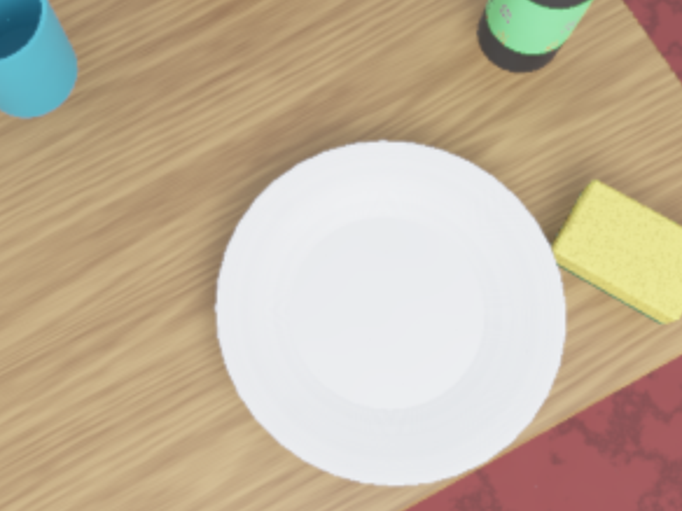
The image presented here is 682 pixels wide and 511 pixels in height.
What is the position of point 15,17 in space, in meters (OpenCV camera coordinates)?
(-0.236, -0.173, 0.773)

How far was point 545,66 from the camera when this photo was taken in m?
0.81

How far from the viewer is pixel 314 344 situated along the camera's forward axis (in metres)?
0.76

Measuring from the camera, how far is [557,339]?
75.0cm

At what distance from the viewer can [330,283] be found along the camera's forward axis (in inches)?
30.25

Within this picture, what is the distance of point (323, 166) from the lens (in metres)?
0.77

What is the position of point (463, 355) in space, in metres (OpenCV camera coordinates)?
(0.081, 0.067, 0.764)

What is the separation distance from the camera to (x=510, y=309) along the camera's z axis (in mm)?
766

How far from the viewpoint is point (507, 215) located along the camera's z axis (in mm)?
767

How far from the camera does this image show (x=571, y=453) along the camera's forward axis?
1473 mm

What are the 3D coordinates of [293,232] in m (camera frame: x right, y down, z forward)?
(-0.033, -0.016, 0.768)

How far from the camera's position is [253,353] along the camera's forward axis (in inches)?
29.35
